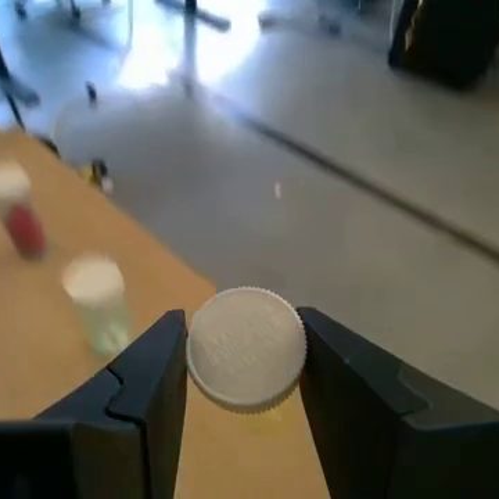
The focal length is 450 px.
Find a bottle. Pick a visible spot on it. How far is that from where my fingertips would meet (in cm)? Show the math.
Where the fingertips would meet: pixel (247, 325), depth ≈ 10.9 cm
Bottle: pixel (247, 347), depth ≈ 9.7 cm
Forward = object depth − fingertip depth = 9.7 − 10.9 = -1.2 cm
Right of the fingertips ≈ -0.1 cm
Down from the fingertips ≈ 0.3 cm
Distance = √(forward² + right² + down²) = √((-1.2)² + (-0.1)² + 0.3²) = 1.2 cm
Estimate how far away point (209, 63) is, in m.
2.523
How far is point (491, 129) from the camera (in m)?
2.065
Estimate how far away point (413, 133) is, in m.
2.051
